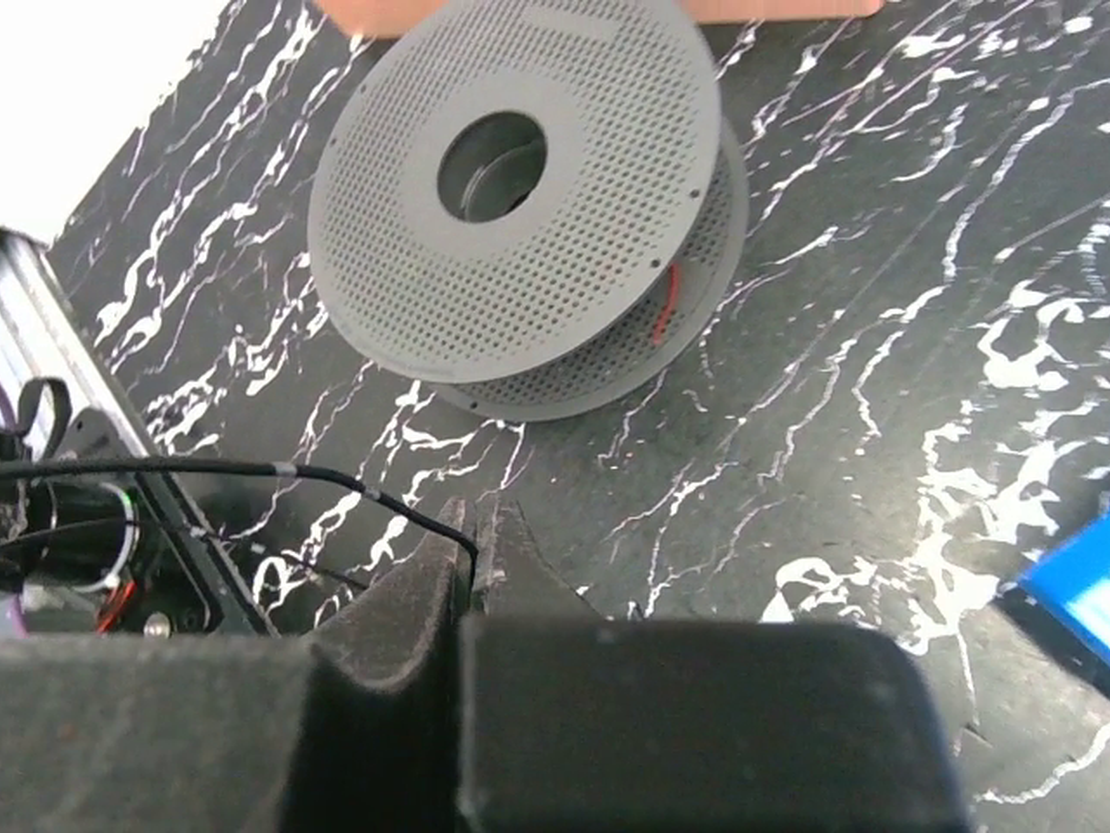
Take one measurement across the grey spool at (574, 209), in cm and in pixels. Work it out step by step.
Physical span ~ 20.6 cm
Edges: (311, 209), (744, 209)
Span in pixels = 744 - 311 = 433 px
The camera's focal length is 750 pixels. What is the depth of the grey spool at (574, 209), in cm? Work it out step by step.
Distance from the camera = focal length * physical span / span in pixels = 750 * 20.6 / 433 = 35.7 cm
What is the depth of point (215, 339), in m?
0.475
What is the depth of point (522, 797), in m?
0.029
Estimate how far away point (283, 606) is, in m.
0.400
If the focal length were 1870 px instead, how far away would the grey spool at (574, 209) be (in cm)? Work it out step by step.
Distance from the camera = focal length * physical span / span in pixels = 1870 * 20.6 / 433 = 89.0 cm
